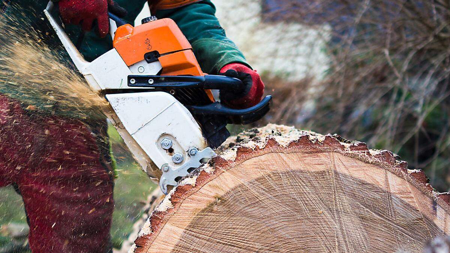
A string stretched from the chainsaw handle at [187, 82] to the red glove at [248, 89] would measure 0.15 m.
To fit around the red glove at [248, 89], the fingers should spread 0.10 m.
